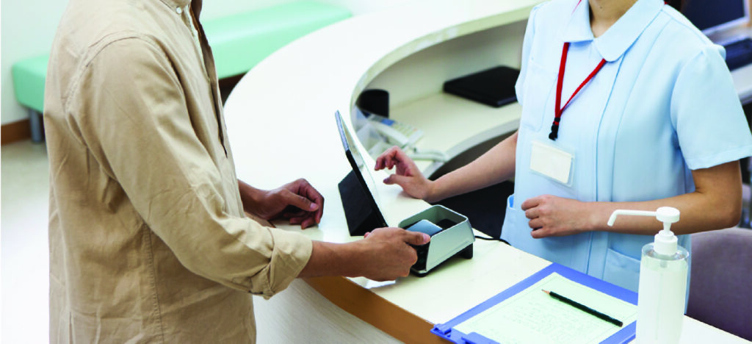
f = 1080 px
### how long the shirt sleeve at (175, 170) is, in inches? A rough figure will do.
16 in

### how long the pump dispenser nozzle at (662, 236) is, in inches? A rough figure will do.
4 in

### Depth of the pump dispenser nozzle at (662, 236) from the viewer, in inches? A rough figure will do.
56 in

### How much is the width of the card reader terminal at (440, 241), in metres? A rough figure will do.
0.08 m

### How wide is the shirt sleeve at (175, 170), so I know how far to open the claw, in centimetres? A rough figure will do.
15 cm

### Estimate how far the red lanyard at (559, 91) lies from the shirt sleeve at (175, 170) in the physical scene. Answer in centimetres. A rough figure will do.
83 cm

